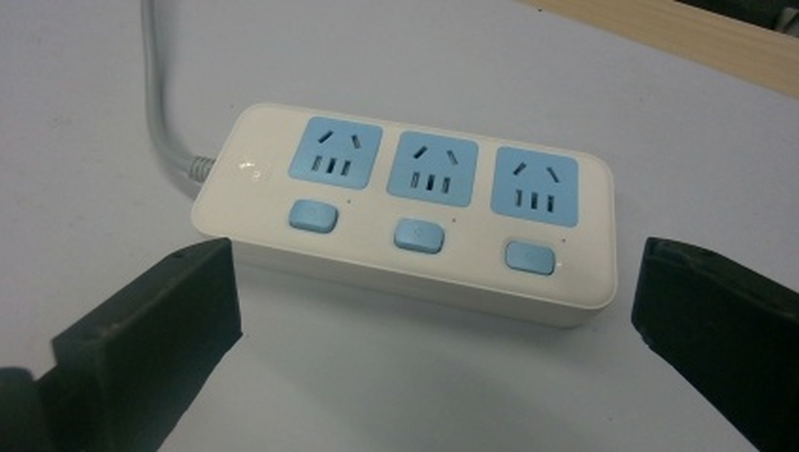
What's the z-distance of the white power strip from the camera?
1. 30.9 cm 2. 16.0 cm
2.
What would a ruler say the white power strip is, lengthwise?
1. 30.5 cm 2. 16.4 cm
2.
